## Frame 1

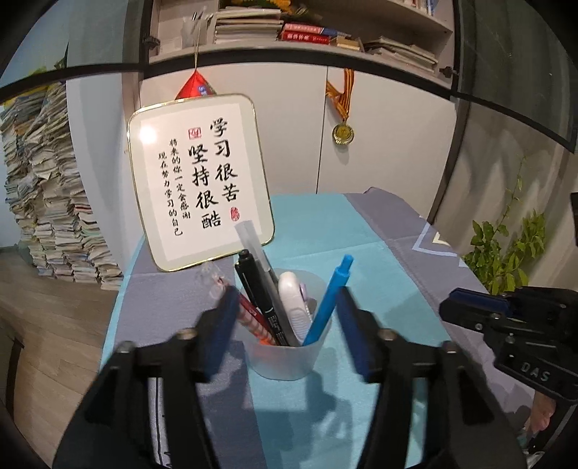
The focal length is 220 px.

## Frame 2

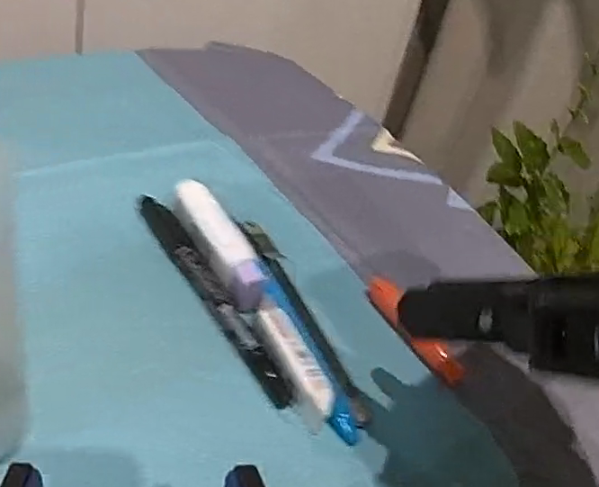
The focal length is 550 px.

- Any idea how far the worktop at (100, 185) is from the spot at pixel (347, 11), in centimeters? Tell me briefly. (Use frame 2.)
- About 63.5 centimeters apart.
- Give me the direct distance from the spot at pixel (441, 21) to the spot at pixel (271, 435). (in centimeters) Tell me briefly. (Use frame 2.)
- Roughly 89.8 centimeters.
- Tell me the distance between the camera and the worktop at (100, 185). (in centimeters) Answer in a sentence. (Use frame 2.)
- It's 29.9 centimeters away.
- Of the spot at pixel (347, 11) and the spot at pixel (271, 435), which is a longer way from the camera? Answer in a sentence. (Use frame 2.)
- The spot at pixel (347, 11) sits farther back.
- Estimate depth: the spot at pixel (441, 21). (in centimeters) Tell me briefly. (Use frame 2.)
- 91.7 centimeters from the camera.
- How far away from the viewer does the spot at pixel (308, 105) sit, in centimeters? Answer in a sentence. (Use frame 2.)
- The depth is 46.5 centimeters.
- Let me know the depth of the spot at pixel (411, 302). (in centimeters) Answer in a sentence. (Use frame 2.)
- It's roughly 19.5 centimeters from the lens.
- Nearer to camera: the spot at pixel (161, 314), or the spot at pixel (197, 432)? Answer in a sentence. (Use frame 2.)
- I'd say the spot at pixel (197, 432).
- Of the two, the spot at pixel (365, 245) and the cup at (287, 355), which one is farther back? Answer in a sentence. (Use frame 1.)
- The spot at pixel (365, 245) is the farther one.
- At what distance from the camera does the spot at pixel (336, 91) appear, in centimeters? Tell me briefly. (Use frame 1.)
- 50.3 centimeters from the camera.
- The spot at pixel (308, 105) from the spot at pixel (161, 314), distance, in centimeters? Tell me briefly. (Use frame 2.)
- About 28.1 centimeters apart.
